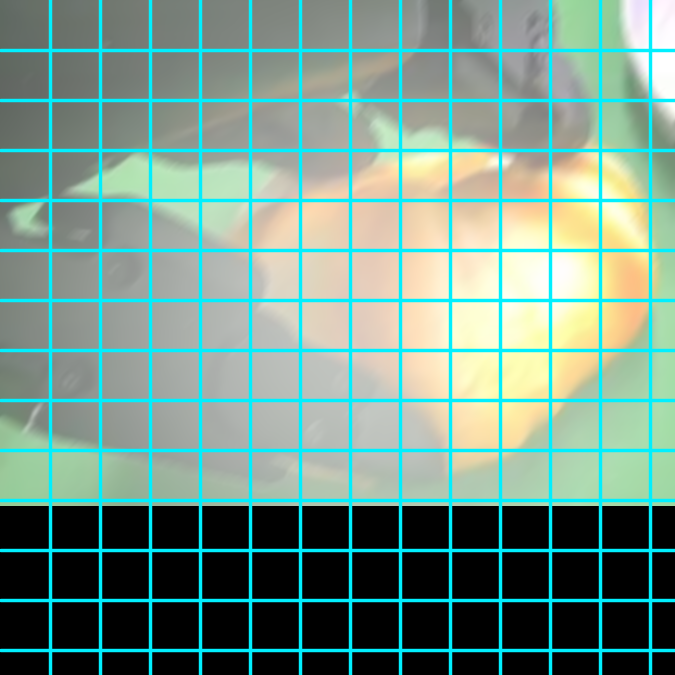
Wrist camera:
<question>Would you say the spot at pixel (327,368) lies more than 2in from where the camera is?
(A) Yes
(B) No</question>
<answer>A</answer>
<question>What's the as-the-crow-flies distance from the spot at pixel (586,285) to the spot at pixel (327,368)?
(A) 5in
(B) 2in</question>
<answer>B</answer>
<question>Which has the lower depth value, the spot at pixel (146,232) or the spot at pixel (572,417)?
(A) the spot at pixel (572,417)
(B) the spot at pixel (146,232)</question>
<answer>B</answer>
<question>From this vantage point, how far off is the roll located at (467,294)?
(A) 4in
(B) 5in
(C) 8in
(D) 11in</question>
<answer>B</answer>
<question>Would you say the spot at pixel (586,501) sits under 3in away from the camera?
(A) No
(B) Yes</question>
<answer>A</answer>
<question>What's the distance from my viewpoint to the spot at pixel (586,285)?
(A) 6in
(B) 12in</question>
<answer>A</answer>
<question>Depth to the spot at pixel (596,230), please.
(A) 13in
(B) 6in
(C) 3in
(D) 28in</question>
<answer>B</answer>
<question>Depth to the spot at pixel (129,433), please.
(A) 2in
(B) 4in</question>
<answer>B</answer>
